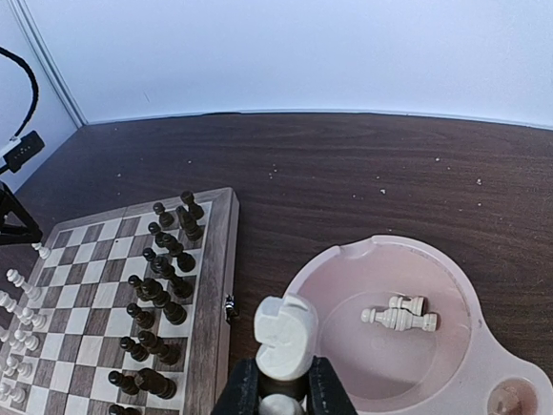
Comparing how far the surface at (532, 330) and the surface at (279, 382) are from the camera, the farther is the surface at (532, 330).
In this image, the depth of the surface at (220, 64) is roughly 52 centimeters.
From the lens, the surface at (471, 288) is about 18 centimeters away.
